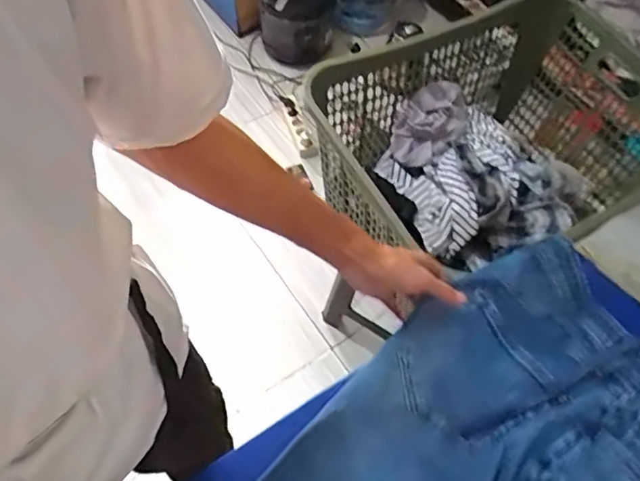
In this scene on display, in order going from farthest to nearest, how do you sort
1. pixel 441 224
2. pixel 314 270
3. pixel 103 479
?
1. pixel 314 270
2. pixel 441 224
3. pixel 103 479

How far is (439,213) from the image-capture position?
0.962 meters

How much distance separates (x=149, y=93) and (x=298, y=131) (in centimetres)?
141.4

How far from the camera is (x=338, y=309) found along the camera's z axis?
1425mm

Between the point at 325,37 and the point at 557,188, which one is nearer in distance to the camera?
the point at 557,188

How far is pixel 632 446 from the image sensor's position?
51.0 cm

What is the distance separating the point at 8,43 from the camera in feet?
0.688

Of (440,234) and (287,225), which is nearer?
(287,225)

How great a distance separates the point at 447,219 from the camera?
957 millimetres

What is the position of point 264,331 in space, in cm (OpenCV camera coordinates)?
(-14.8, 24.3, 142.3)

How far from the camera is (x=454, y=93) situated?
95.5cm

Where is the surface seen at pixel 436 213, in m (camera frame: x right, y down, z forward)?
(0.212, -0.050, 0.965)

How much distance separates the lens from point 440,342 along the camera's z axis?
0.564 metres

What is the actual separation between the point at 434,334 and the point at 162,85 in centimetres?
37.4

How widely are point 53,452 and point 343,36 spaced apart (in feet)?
6.345

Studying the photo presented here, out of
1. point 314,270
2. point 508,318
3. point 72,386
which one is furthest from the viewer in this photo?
point 314,270

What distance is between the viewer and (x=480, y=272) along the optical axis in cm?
62.0

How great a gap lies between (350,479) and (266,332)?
920 millimetres

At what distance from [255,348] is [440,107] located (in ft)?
2.584

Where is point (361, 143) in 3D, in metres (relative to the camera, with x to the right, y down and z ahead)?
(0.079, -0.185, 1.013)

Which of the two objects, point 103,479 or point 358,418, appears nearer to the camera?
point 103,479

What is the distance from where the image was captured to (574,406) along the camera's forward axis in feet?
1.743

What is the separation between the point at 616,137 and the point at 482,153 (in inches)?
10.69
